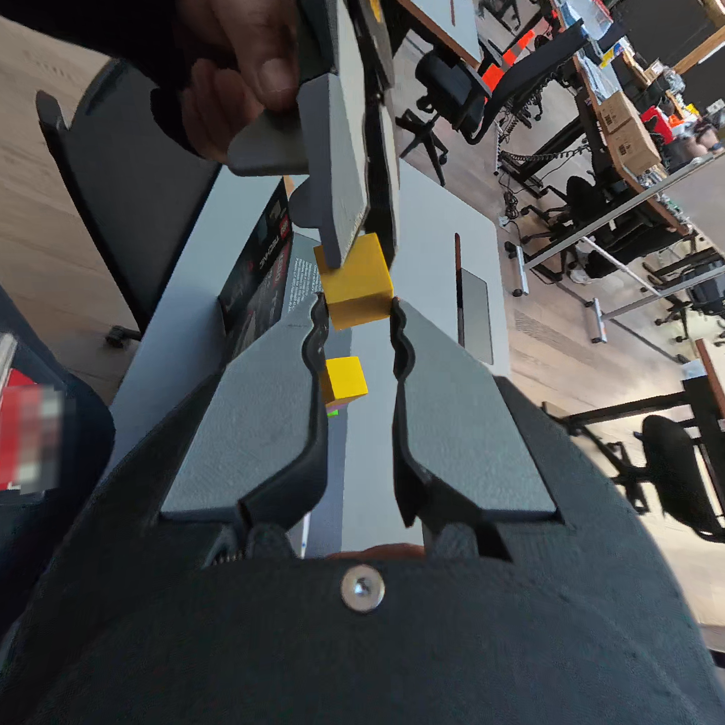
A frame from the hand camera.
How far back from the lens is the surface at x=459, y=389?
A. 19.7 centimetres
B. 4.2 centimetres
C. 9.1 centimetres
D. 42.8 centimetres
C.
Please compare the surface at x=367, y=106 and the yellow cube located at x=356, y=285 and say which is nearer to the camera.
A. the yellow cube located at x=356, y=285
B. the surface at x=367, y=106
A.
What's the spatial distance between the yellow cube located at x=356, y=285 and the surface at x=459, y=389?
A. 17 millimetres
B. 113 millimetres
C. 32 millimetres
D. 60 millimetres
D.
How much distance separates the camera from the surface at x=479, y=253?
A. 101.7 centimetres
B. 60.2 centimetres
A.
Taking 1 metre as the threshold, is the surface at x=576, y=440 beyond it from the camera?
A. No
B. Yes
B.
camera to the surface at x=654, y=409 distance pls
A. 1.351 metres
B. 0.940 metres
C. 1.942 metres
C.
